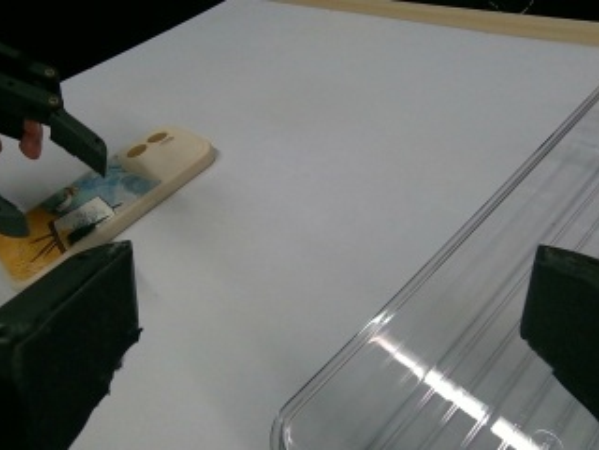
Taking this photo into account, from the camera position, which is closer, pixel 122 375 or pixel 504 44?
pixel 122 375

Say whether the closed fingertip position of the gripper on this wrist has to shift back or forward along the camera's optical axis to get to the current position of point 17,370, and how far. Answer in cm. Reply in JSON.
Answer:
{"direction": "back", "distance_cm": 6.2}

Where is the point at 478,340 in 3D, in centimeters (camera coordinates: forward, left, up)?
(18.2, -7.9, -5.1)

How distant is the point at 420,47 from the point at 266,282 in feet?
0.879

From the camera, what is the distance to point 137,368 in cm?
20.6

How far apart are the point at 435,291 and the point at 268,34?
374 mm

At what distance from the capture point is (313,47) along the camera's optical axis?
1.353 feet

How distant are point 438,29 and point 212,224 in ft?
0.938

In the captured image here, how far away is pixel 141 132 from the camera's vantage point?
14.59 inches

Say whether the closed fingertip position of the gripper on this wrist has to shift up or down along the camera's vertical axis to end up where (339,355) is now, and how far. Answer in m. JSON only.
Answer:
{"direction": "down", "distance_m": 0.053}

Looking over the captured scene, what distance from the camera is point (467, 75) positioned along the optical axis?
1.055 ft

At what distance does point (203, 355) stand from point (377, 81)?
0.848ft

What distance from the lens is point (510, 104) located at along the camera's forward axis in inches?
11.35

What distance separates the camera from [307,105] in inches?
13.40

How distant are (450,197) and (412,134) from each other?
67 mm

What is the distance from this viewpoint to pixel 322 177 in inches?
10.89

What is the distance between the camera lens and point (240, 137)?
32.8 centimetres

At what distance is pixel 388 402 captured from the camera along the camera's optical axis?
0.172 metres

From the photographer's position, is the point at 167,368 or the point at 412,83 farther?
the point at 412,83

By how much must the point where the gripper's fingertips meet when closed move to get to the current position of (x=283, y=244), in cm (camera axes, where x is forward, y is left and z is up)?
(13.0, 1.5, -0.5)

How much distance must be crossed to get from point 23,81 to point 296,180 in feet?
0.588

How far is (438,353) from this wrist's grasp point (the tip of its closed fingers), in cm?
10.2

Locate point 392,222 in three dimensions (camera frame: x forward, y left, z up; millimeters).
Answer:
(237, -53, 2)

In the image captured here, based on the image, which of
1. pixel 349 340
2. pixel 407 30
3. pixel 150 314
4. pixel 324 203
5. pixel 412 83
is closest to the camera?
pixel 349 340

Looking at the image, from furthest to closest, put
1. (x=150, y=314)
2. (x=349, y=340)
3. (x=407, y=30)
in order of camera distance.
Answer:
1. (x=407, y=30)
2. (x=150, y=314)
3. (x=349, y=340)

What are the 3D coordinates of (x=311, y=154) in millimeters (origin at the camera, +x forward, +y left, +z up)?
(295, -9, 51)

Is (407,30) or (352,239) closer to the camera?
(352,239)
